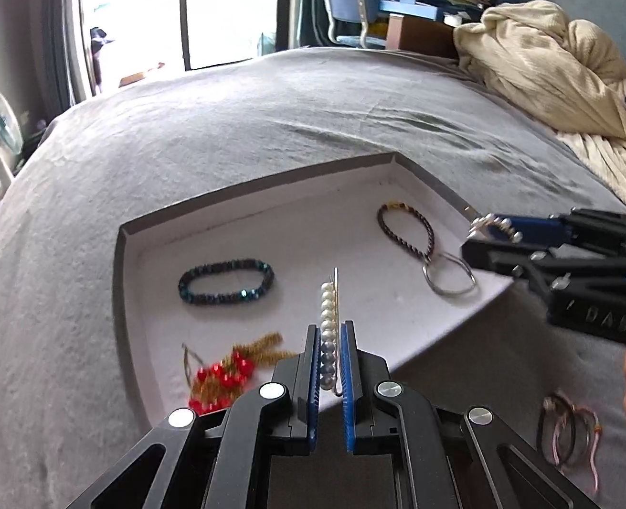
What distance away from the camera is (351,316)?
20.4 cm

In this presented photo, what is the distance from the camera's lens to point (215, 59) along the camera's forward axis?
6.618 ft

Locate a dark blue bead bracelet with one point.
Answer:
(226, 281)

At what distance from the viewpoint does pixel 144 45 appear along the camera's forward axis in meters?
1.864

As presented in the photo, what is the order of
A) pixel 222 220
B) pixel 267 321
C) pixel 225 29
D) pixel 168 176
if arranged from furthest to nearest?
pixel 225 29 > pixel 168 176 > pixel 222 220 > pixel 267 321

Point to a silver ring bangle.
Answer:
[449,273]

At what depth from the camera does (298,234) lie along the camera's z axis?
25.8cm

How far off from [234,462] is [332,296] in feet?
0.330

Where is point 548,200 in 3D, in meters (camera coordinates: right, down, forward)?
(0.358, -0.085, 0.339)

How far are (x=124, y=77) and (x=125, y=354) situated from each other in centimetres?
316.9

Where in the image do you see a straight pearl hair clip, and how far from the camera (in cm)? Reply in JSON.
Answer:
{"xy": [328, 314], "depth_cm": 13.4}

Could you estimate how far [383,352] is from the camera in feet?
0.608

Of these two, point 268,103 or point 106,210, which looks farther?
point 268,103

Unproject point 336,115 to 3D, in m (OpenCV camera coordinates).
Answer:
(0.037, -0.234, 0.458)

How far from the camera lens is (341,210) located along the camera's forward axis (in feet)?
0.932

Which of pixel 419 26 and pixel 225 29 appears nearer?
pixel 419 26

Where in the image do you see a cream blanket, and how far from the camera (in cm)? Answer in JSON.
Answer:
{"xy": [547, 65], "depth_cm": 54.1}

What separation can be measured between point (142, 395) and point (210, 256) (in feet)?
0.423

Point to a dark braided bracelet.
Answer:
(406, 230)

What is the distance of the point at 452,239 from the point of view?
26.5 centimetres

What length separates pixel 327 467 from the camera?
132mm

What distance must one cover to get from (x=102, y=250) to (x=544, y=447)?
411mm

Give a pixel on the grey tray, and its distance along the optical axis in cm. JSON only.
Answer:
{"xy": [256, 185], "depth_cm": 25.7}
